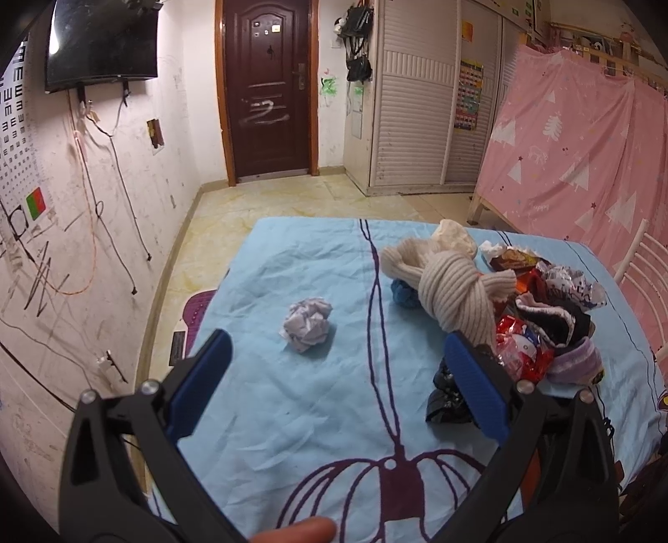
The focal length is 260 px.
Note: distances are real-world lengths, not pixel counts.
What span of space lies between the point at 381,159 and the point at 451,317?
1990mm

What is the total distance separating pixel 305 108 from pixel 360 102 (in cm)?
58.3

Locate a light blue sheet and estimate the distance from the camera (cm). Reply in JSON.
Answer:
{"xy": [317, 401], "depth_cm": 14.9}

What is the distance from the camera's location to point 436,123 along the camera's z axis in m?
1.814

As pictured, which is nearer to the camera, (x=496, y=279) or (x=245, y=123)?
(x=496, y=279)

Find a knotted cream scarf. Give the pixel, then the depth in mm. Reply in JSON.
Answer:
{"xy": [453, 288], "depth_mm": 159}

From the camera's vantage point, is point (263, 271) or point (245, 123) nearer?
point (263, 271)

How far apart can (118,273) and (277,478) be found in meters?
1.073

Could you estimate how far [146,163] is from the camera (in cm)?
104.4

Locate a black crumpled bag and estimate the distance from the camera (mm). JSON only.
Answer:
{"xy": [449, 401], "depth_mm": 126}

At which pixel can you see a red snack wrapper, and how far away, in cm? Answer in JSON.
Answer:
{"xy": [520, 349], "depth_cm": 14.8}

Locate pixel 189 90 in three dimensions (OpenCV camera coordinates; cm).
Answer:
(-129.0, -150.3, 157.7)

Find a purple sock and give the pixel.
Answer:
[578,364]

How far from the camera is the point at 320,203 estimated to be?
78.70 inches

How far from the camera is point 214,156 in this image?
2.067 metres

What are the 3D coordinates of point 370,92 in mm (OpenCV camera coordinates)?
(233, -1264, 1582)

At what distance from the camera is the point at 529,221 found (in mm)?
1277

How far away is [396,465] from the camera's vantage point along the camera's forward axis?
0.115 metres

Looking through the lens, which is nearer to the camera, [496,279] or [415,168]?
[496,279]

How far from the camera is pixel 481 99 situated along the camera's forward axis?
176.8 cm

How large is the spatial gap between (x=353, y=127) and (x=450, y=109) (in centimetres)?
87.1

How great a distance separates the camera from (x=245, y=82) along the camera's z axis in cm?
174.7
